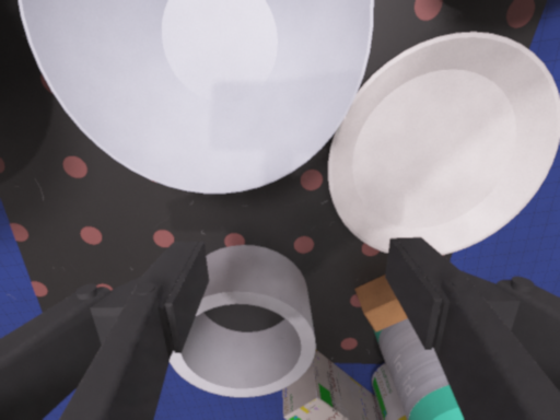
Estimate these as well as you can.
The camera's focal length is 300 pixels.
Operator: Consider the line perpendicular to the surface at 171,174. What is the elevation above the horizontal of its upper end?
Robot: 25°.
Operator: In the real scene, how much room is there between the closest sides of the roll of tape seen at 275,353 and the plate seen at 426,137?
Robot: 5 centimetres.
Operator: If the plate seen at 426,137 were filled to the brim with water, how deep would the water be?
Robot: 1 centimetre.
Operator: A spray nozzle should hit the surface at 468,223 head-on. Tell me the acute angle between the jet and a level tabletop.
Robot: 54°.
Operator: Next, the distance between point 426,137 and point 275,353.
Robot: 18 centimetres.
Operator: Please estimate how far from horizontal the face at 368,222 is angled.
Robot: 36°.
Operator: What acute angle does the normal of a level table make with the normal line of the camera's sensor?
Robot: 26°.
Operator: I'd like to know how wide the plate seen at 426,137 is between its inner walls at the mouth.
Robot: 13 centimetres.
